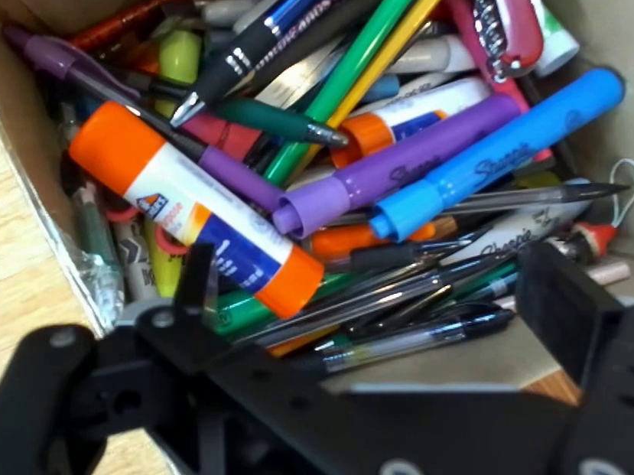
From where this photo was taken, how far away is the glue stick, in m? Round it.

approx. 0.20 m

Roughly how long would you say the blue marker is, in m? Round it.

approx. 0.12 m

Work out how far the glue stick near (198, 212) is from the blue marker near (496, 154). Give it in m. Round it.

approx. 0.12 m

